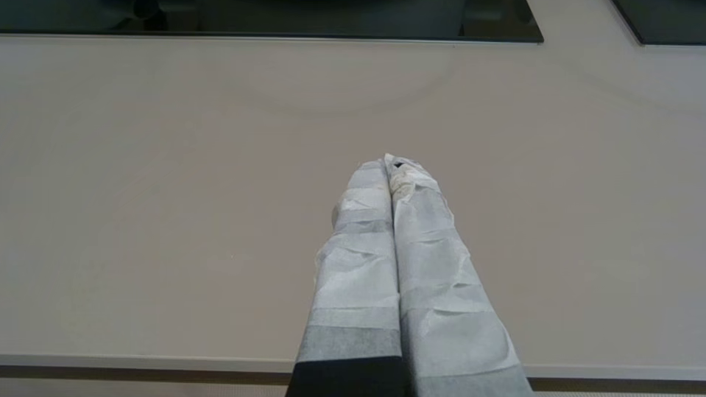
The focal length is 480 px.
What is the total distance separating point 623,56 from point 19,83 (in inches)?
16.25

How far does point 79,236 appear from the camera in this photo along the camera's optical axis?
0.759 ft

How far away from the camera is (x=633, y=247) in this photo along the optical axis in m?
0.234

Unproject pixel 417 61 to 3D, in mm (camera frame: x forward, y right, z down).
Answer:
(326, 44, -94)

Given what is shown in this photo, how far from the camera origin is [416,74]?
0.317 meters

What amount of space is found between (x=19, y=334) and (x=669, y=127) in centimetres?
36.4

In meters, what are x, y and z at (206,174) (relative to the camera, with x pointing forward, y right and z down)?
(0.258, -0.080, -0.013)

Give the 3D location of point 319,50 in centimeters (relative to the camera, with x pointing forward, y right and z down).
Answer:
(33.3, -2.3, -10.4)

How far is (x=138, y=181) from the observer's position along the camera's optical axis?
0.835 feet

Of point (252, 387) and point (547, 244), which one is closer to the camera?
point (252, 387)

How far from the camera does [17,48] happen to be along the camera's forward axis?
1.075 feet

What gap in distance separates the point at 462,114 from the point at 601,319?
0.141 metres

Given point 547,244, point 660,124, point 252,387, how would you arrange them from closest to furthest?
point 252,387 < point 547,244 < point 660,124

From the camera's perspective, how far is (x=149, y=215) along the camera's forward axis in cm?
24.0

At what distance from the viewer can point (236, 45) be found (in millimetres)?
335

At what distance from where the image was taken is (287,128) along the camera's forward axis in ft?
0.927

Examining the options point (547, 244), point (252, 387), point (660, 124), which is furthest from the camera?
point (660, 124)

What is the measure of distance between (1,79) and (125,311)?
8.21 inches

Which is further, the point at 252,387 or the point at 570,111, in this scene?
the point at 570,111

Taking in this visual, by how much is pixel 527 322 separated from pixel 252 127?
18.4 centimetres

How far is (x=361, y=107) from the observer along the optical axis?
0.295 metres

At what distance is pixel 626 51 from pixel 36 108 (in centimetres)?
39.9
